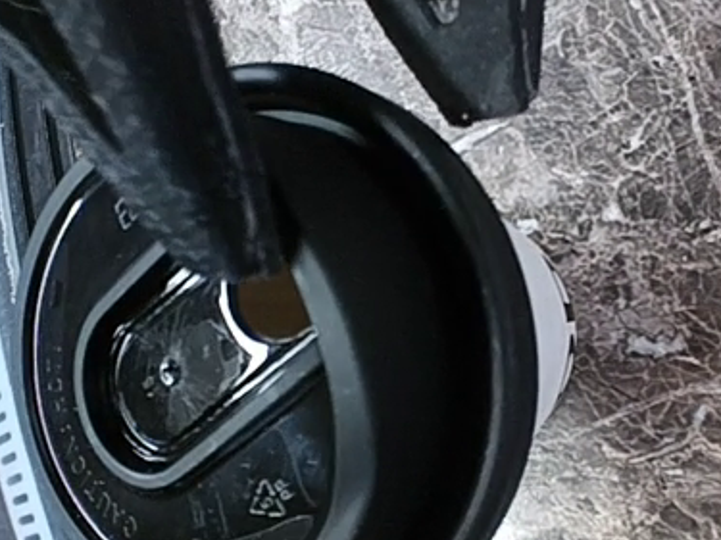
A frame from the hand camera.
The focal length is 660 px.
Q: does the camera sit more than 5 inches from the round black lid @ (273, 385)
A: no
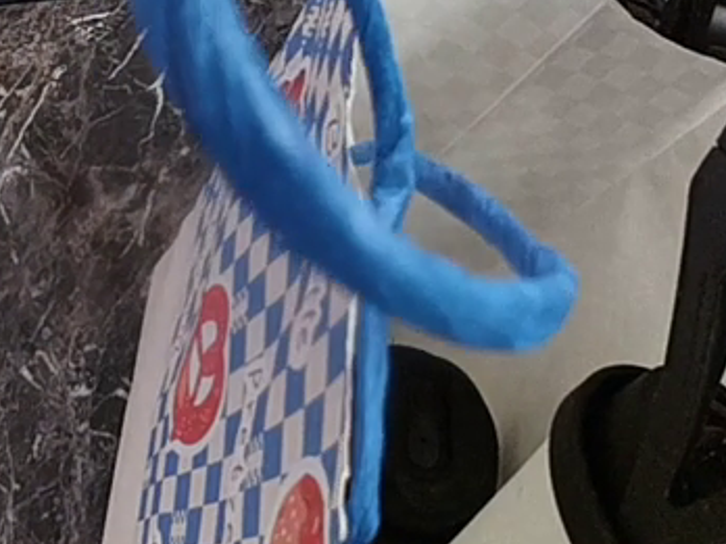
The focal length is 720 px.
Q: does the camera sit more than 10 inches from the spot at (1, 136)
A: yes
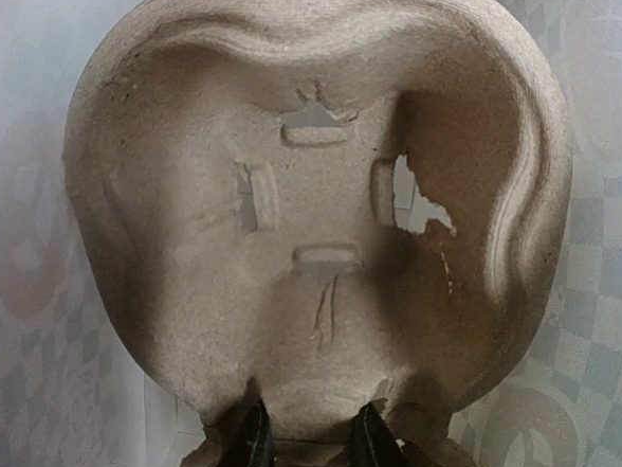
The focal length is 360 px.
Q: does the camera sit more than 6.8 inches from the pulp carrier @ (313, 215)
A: no
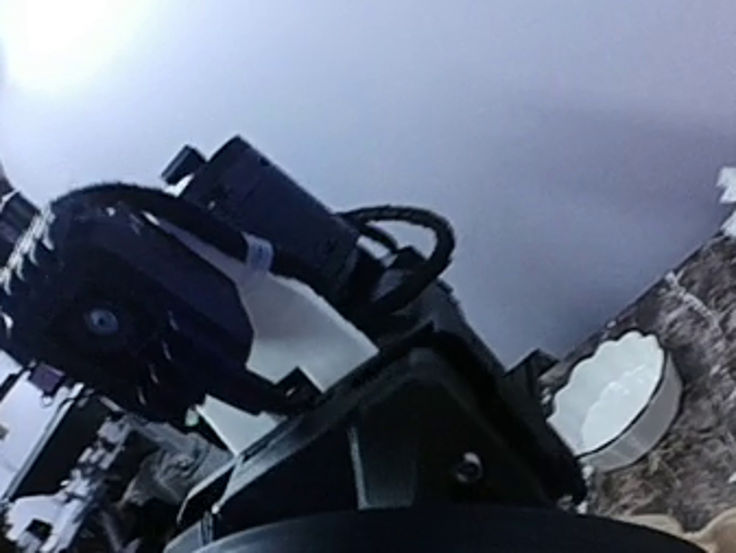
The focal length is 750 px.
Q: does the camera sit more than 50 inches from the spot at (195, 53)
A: no
